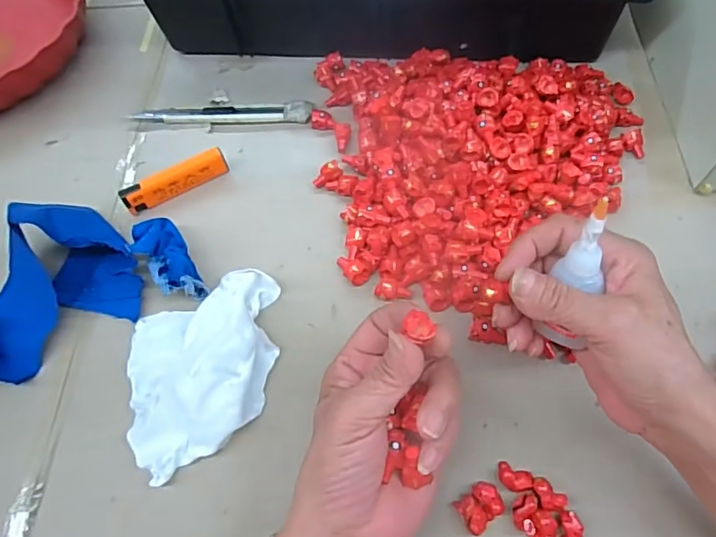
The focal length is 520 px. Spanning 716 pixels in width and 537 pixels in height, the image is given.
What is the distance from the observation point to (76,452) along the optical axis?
0.357 metres

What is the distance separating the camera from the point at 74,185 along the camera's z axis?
0.452 m

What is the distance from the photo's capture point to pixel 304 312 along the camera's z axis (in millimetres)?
382

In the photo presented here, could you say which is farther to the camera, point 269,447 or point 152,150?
point 152,150

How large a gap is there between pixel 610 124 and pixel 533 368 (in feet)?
0.727

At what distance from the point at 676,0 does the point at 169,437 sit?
51.6cm

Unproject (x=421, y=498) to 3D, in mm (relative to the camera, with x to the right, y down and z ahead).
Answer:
(35, 120, 288)

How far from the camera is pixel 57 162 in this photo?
0.465 m

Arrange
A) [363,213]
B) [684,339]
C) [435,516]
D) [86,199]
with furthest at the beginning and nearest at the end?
[86,199] > [363,213] > [435,516] > [684,339]

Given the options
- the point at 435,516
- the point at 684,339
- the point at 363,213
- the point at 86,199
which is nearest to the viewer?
the point at 684,339

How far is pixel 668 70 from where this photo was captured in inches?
16.94

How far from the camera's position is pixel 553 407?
33.9 centimetres

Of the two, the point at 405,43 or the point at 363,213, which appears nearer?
the point at 363,213

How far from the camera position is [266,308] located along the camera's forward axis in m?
0.381

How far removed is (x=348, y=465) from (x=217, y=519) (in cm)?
11.6

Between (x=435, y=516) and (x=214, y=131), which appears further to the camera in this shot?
(x=214, y=131)

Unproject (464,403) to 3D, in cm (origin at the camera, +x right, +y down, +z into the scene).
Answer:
(7.2, 8.7, 34.7)

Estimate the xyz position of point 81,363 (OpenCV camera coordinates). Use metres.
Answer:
(-0.182, 0.061, 0.382)

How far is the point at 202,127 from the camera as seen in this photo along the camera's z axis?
46.9 cm

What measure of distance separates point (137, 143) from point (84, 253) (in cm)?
11.1

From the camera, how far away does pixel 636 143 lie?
414 mm

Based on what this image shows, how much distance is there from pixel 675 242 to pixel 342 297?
0.840 feet

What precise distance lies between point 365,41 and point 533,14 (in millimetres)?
153
